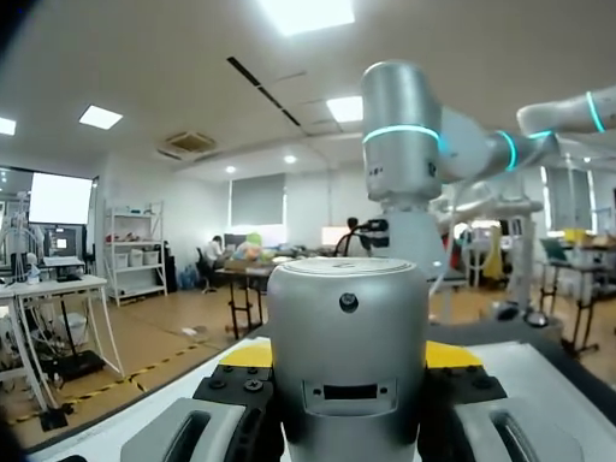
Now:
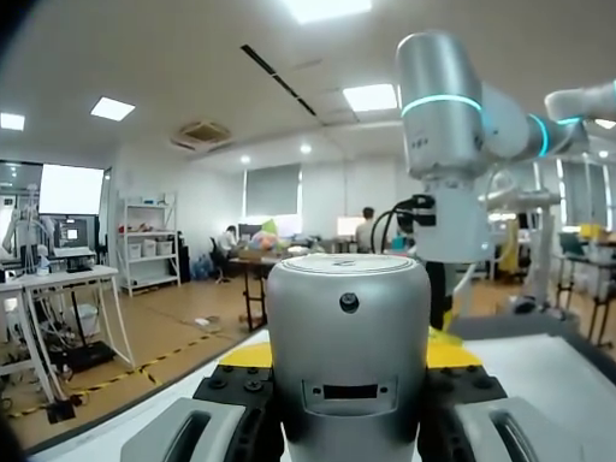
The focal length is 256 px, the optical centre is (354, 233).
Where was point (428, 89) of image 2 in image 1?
[388, 118]
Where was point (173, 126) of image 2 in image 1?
[160, 136]
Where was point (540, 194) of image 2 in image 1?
[520, 202]
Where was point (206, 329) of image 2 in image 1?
[193, 338]
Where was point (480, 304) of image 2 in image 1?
[462, 312]
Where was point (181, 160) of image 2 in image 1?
[167, 170]
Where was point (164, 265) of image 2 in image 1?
[151, 275]
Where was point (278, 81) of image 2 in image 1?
[263, 92]
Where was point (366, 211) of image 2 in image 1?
[350, 221]
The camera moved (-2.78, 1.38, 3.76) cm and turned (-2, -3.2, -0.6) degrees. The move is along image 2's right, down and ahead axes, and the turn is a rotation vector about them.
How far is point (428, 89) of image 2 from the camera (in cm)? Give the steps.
In image 1: (388, 118)
Lens distortion: too large to triangulate
Estimated depth ≈ 23.8 cm
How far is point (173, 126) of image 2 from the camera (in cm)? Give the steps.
In image 1: (160, 136)
Lens distortion: too large to triangulate
Estimated depth ≈ 296.5 cm
